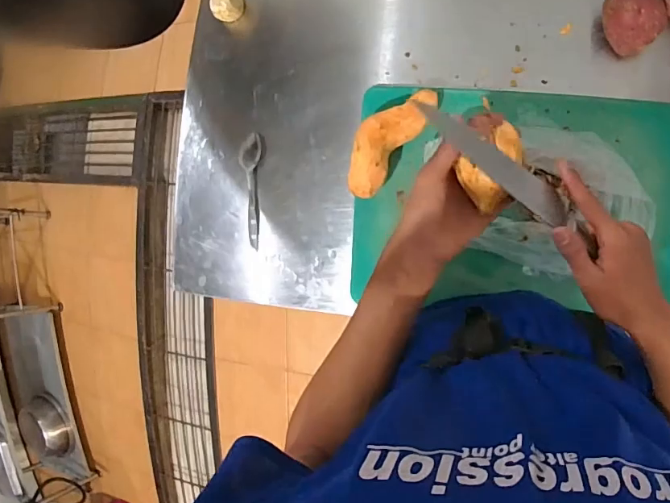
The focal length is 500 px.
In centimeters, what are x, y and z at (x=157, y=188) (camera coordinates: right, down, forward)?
(-66.7, -21.2, 175.5)

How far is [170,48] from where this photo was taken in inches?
67.81

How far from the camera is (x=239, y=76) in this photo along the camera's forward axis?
28.85 inches

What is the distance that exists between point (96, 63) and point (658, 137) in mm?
2067

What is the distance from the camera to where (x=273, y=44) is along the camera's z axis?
2.346ft

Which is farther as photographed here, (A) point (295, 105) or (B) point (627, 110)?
(A) point (295, 105)

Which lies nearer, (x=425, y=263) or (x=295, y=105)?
(x=425, y=263)

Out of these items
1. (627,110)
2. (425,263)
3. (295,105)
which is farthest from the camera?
(295,105)

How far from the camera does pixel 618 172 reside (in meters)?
0.524

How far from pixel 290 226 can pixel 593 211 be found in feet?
1.438

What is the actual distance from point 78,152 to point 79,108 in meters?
0.208

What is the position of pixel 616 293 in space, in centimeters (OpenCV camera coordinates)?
(25.3, 4.5, 39.8)

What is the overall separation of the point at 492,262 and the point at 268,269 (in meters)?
0.328

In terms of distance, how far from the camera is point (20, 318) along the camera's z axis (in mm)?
1869

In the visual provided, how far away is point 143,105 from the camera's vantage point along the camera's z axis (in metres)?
1.744

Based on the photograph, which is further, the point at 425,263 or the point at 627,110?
the point at 627,110

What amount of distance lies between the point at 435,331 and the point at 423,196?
129mm

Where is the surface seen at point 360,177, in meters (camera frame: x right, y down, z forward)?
(0.032, -0.093, 0.621)

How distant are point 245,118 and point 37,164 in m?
2.060

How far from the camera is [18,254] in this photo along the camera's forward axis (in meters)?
1.818

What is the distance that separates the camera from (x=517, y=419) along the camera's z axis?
1.031 ft

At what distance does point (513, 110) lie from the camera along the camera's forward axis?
59.7 cm

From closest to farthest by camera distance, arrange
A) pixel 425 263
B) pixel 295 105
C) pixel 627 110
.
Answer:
pixel 425 263
pixel 627 110
pixel 295 105
